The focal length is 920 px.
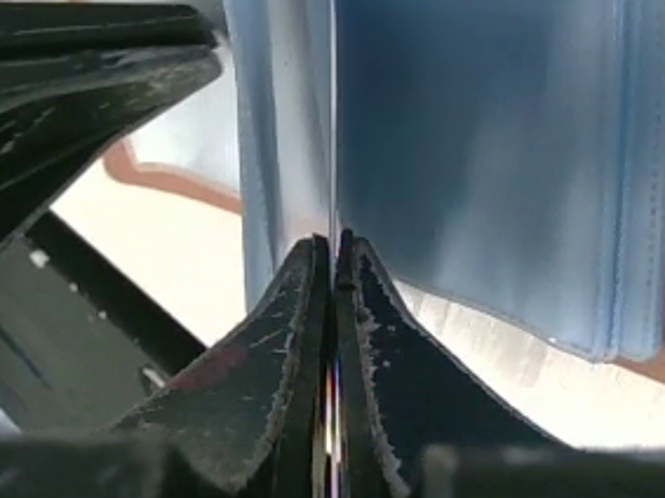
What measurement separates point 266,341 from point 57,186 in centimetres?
10.5

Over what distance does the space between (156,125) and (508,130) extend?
109 mm

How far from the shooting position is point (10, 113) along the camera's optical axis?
0.165m

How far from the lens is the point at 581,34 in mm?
127

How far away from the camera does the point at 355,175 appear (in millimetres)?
173

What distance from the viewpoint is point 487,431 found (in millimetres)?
78

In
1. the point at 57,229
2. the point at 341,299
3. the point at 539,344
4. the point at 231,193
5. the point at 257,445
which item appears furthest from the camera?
the point at 57,229

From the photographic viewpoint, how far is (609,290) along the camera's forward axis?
14.6 cm

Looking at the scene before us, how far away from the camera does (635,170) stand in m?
0.132

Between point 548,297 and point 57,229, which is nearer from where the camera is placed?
point 548,297

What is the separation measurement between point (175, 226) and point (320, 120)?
0.296 ft

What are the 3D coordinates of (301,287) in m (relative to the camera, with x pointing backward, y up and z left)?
(-0.118, -0.005, 0.004)

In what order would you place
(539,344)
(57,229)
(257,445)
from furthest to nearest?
1. (57,229)
2. (539,344)
3. (257,445)

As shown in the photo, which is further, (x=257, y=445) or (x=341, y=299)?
(x=341, y=299)

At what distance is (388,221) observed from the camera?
17.4cm

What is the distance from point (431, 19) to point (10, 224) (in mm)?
98

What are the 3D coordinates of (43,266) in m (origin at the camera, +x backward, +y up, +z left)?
(-0.323, -0.005, 0.099)

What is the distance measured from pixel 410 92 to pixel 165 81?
5.2 cm

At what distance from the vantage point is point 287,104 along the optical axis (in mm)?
171

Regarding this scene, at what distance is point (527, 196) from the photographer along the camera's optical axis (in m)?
0.149

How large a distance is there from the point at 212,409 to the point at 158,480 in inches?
1.95

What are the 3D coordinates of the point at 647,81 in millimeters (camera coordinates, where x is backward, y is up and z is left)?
(-123, 23, -43)

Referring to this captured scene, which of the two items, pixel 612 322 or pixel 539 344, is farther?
pixel 539 344
